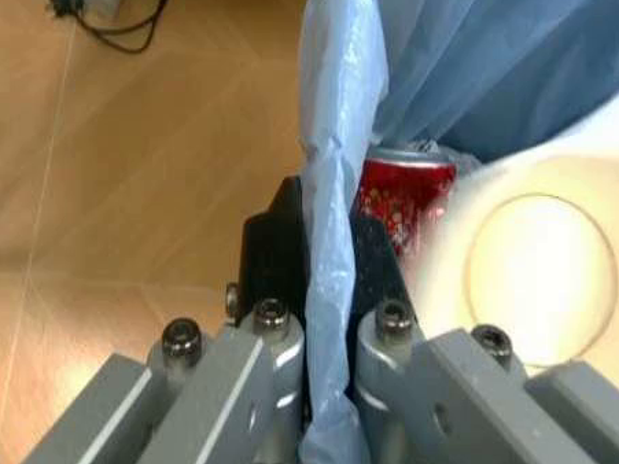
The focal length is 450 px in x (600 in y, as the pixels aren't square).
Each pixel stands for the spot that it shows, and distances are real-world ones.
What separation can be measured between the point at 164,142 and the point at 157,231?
0.142 meters

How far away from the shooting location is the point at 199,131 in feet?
2.917

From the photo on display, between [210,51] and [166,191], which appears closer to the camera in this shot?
[166,191]

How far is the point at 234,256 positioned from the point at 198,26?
15.91 inches

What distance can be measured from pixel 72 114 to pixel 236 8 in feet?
1.297

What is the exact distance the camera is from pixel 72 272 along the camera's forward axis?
768mm

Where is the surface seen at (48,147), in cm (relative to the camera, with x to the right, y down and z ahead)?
(-50.0, -12.1, 81.3)

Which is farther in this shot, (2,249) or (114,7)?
(114,7)

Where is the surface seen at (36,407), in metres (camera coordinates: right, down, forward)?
(-0.447, 0.216, 0.705)

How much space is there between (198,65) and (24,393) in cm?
56.8

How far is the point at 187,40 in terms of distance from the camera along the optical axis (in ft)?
3.070

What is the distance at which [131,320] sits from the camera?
772mm

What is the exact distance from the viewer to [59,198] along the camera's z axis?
31.28 inches

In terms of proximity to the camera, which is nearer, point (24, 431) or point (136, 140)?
point (24, 431)

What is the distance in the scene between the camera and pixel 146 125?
867mm

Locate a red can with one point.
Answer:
(405, 186)

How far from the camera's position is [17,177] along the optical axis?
78.7cm

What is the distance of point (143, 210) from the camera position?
2.703 ft
